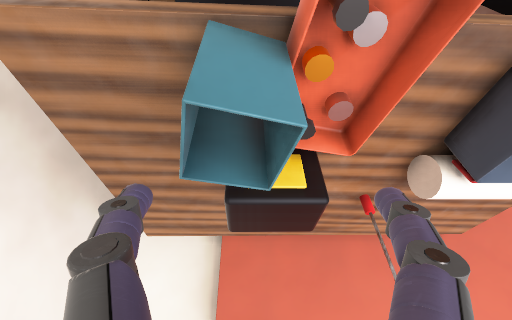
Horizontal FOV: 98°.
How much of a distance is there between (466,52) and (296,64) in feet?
0.689

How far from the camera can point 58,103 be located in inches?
12.48

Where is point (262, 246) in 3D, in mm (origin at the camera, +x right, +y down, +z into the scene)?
(21, 284, 733)

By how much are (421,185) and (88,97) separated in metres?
0.562

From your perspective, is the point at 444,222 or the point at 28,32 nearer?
the point at 28,32

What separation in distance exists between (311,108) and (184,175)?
21.2 centimetres

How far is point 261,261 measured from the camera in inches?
27.65

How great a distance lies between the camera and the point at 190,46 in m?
0.263

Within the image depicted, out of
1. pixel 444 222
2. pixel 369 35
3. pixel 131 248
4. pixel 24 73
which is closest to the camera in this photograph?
pixel 131 248

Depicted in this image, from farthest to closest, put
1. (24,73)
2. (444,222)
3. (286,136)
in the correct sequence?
(444,222), (24,73), (286,136)

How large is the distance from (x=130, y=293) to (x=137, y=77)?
11.57 inches

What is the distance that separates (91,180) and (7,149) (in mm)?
243

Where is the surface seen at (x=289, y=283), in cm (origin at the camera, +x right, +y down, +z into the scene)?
(10.0, 36.8, 66.5)

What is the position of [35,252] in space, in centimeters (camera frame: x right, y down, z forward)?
(-47.2, 19.8, 47.7)

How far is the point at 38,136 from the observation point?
0.482 meters

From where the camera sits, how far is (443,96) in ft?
1.061

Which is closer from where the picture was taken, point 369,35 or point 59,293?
point 369,35

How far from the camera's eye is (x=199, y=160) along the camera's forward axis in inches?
8.89

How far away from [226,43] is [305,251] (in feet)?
2.244

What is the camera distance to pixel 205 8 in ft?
0.806

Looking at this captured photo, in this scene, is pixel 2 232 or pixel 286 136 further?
pixel 2 232

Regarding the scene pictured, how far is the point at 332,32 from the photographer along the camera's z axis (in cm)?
25.2

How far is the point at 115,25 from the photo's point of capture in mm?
244
